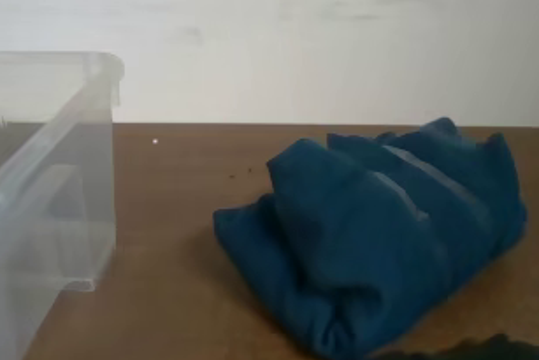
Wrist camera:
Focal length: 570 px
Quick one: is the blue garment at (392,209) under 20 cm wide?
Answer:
yes
